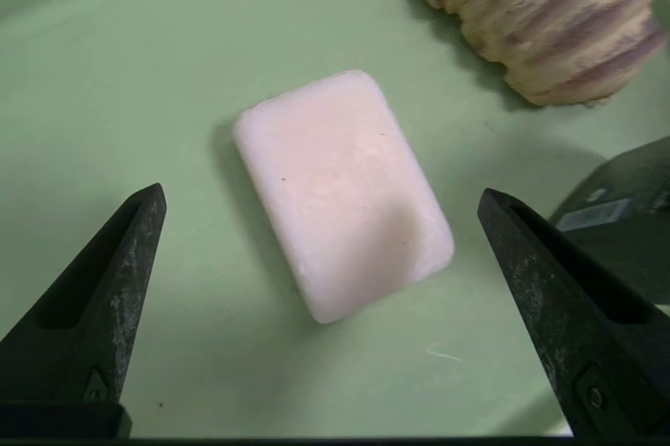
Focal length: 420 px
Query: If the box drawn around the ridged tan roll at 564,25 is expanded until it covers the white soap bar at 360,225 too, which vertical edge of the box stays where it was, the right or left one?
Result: Right
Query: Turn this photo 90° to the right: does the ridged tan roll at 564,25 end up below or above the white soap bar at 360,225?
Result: Below
